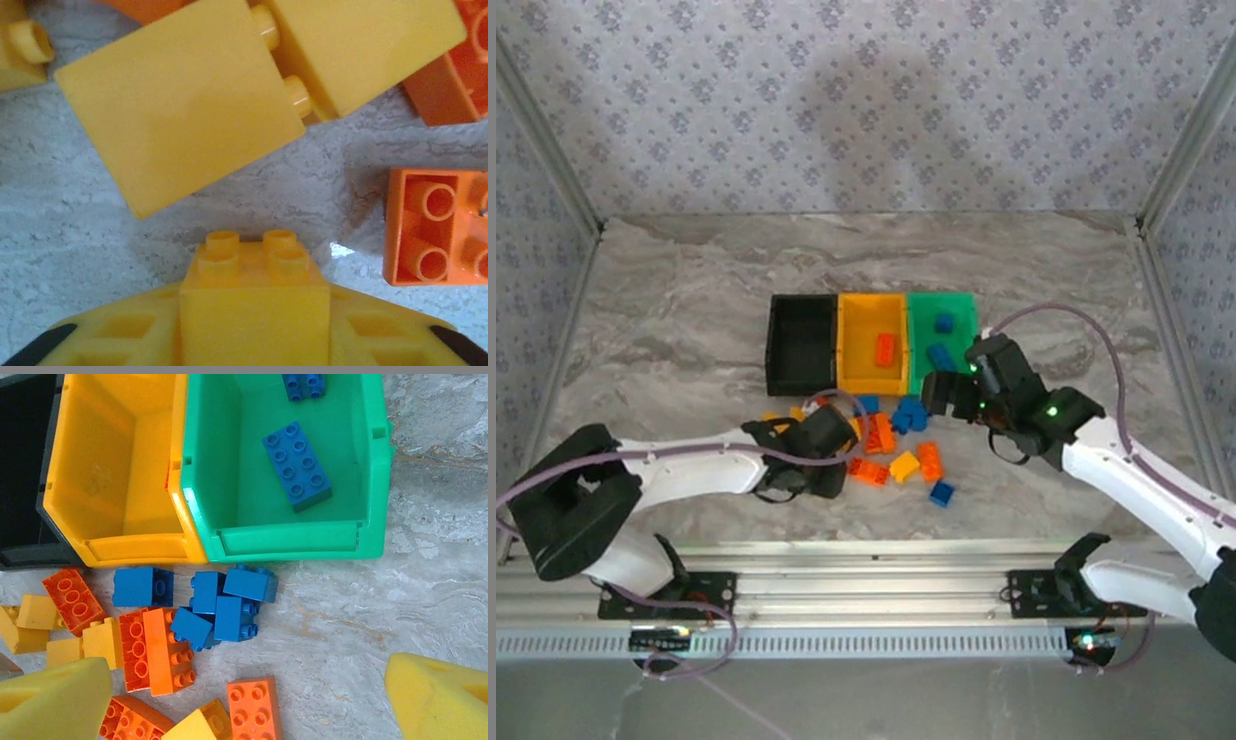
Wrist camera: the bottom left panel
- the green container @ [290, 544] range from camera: 20.0 cm
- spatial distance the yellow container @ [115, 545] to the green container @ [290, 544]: 14.3 cm
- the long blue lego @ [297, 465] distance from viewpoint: 22.5 cm
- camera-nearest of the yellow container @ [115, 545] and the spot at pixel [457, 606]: the spot at pixel [457, 606]
